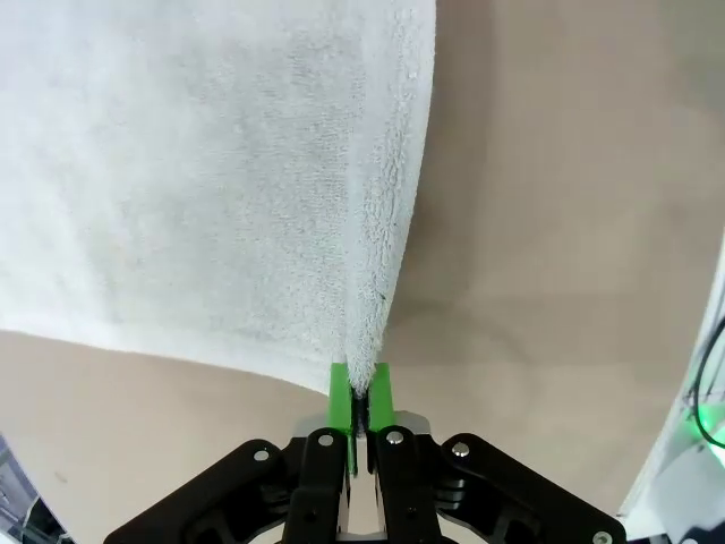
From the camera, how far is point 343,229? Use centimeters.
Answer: It's about 16.6 cm away.
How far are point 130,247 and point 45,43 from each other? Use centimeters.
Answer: They're about 13.2 cm apart.
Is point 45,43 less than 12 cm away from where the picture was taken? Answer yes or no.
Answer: no
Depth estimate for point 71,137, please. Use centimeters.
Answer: Roughly 16.9 cm from the viewpoint.
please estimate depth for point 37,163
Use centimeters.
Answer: Looks like 17.8 cm.
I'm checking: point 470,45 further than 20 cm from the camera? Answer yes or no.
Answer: no
